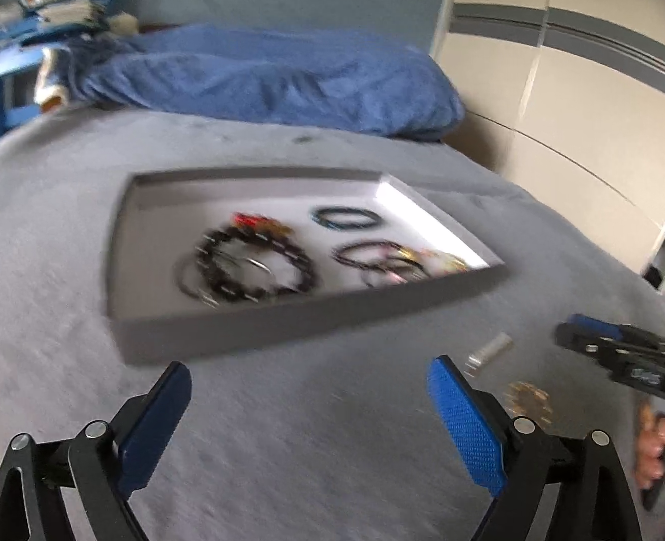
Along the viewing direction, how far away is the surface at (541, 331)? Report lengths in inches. 9.4 inches
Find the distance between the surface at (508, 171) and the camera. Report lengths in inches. 52.5 inches
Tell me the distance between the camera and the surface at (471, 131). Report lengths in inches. 59.9 inches
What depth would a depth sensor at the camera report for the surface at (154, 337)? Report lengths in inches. 4.8 inches
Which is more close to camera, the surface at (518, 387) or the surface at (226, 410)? The surface at (226, 410)
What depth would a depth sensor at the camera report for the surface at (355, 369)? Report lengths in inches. 6.6 inches
